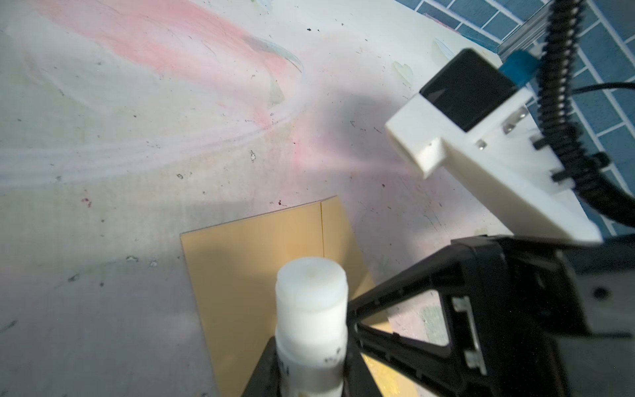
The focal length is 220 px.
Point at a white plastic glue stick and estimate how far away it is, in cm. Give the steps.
Location: (312, 287)
Edges: (276, 327), (346, 327)
Size in the image = 346 − 276 = 70 px
Actual size ≈ 2.1 cm
Depth = focal length × actual size ÷ size in the image = 220 × 2.1 ÷ 70 = 6.6 cm
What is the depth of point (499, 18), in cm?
46.9
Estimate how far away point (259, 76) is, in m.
0.183
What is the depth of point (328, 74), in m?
0.222
